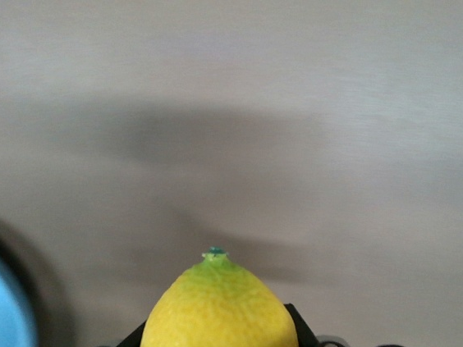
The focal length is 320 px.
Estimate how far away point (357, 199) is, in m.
0.208
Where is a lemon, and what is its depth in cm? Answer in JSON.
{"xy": [219, 335], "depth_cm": 9.8}
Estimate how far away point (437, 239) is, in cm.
20.9
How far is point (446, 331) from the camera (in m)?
0.225
